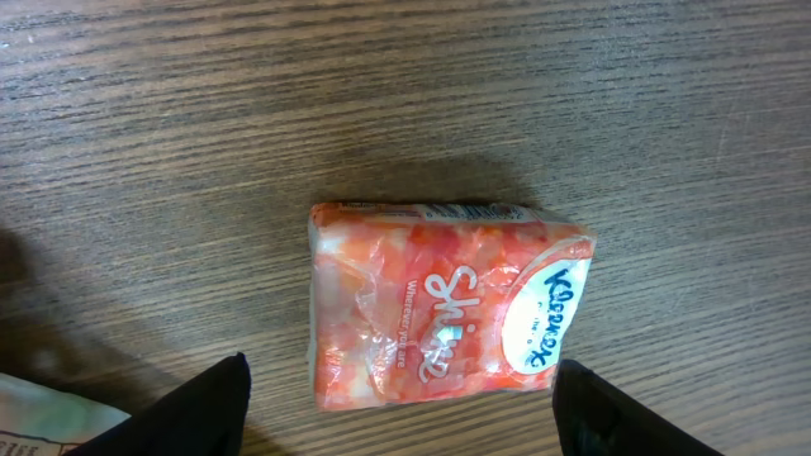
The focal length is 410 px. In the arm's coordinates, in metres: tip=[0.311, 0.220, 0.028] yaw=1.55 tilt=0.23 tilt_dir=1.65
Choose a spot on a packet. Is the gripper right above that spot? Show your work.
Packet: pixel (449, 280)
Going straight down, the gripper lands at: (391, 345)
Offset right in the image ≈ 0.015 m
Offset up in the image ≈ 0.017 m
Image right, in the arm's axes = (cos(yaw), sin(yaw)) = (cos(1.55), sin(1.55)) = (0.021, 1.000)
Image up, in the arm's axes = (-sin(yaw), cos(yaw)) = (-1.000, 0.021)
Move = offset right · image right + offset up · image up = 0.015 · (0.021, 1.000) + 0.017 · (-1.000, 0.021) = (-0.017, 0.015) m
Goal = tip + move = (0.311, 0.220) + (-0.017, 0.015) = (0.294, 0.235) m
Length of the move = √((-0.017)² + 0.015²) = 0.023 m
Lined up (within 0.02 m)? 0.023 ≥ 0.02, so no
